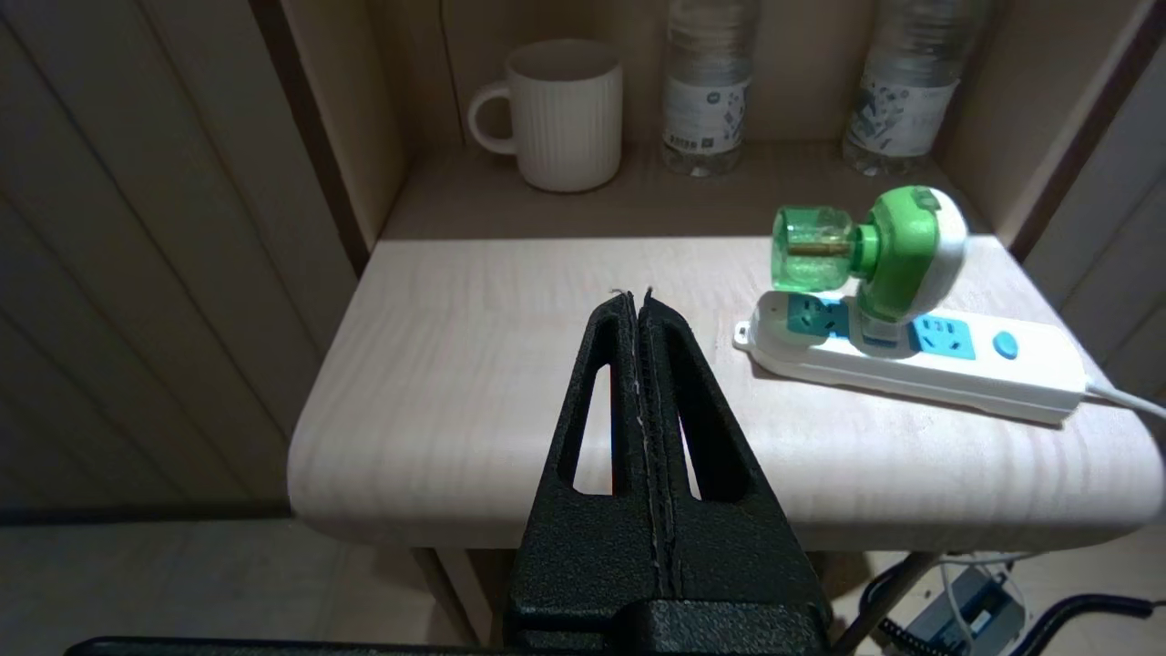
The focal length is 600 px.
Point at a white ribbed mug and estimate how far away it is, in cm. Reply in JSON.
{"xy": [560, 87], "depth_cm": 43.2}
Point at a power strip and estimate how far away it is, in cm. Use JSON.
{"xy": [989, 363], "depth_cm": 30.8}
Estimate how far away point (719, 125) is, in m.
0.470
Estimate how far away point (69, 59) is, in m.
0.488
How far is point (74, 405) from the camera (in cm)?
86.2
